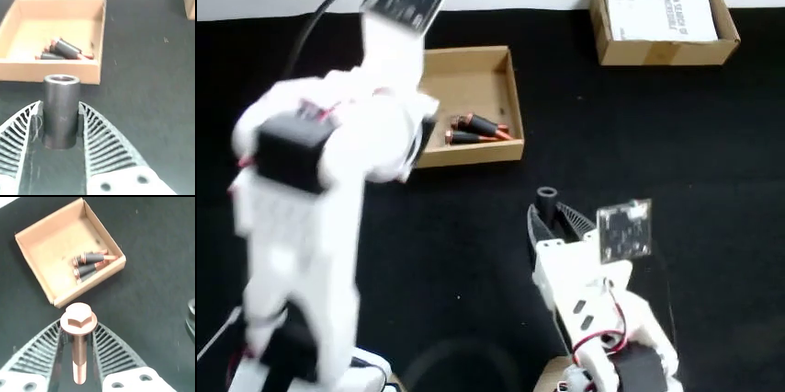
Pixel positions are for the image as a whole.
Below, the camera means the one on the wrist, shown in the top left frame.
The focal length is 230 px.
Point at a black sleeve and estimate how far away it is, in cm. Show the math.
Location: (62, 91)
Opposite edges: (60, 149), (62, 74)
Size in the image = √((62 - 60)² + (149 - 74)²) = 75 px
True size ≈ 4.0 cm
Distance from the camera = focal length · true size / size in the image = 230 · 4.0 / 75 = 12.3 cm
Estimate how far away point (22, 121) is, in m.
0.111
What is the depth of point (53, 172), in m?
0.243
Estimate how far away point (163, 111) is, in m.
0.274
